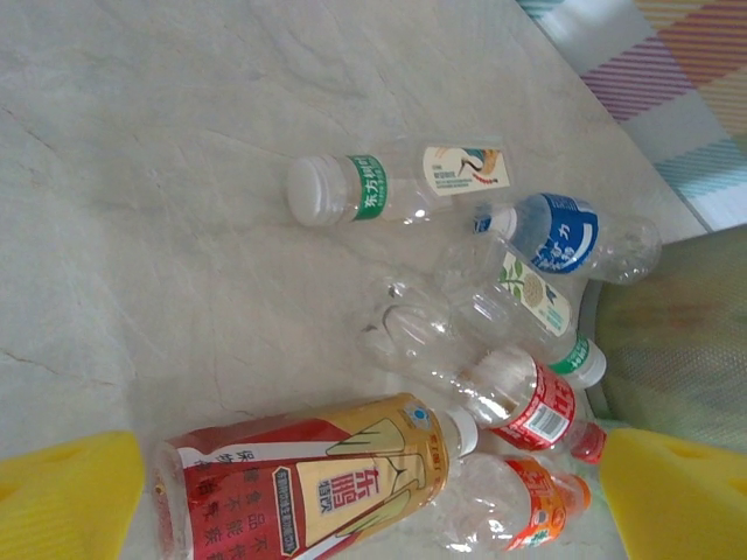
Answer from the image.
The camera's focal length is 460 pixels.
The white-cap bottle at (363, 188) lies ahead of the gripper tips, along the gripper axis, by 193mm.
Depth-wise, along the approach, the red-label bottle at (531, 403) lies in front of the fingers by 166mm.
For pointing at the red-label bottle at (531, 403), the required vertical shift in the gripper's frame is down.
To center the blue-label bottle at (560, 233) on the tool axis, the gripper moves 150mm right and 50mm down.
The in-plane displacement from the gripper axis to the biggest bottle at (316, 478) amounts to 23mm left and 95mm down.
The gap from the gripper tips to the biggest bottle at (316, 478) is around 124mm.
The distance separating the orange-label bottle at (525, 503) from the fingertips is 242mm.
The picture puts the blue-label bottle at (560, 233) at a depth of 355mm.
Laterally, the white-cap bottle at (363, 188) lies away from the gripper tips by 2mm left.
